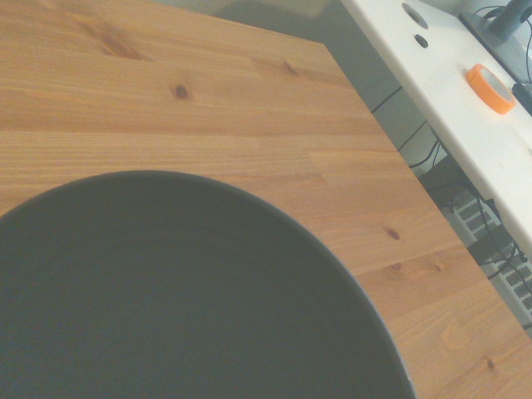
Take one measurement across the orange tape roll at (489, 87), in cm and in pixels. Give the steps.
True span ≈ 10.6 cm
Edges: (470, 69), (510, 109)
Span in the image = √((510 − 470)² + (109 − 69)²) = 57 px
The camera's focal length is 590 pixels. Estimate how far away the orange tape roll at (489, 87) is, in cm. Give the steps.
Distance from the camera = focal length × true span ÷ span in the image = 590 × 10.6 ÷ 57 = 109.7 cm
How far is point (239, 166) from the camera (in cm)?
49.7
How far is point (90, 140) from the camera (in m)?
0.41
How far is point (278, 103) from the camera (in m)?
0.61
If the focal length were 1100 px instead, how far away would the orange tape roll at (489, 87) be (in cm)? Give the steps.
Distance from the camera = focal length × true span ÷ span in the image = 1100 × 10.6 ÷ 57 = 204.6 cm
